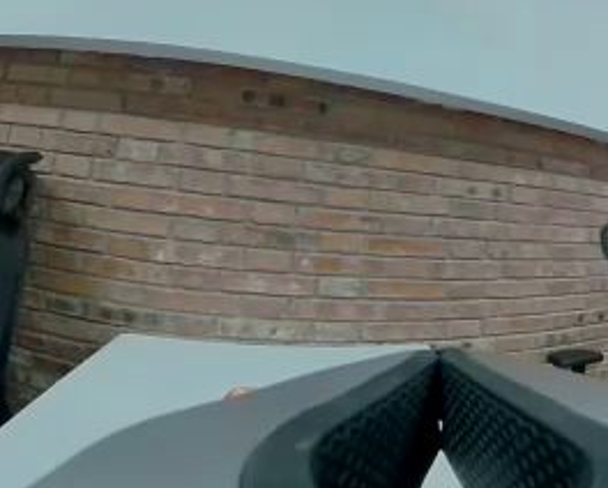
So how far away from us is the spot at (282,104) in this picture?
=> 87.2 cm.
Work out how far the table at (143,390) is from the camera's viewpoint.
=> 67.9 cm.
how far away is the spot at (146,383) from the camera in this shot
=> 70.4 cm.
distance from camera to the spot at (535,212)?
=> 90.5 cm.
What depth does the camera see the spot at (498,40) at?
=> 72.2 cm.
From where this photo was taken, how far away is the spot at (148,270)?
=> 91.1 cm.
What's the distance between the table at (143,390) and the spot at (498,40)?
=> 114.6 cm.
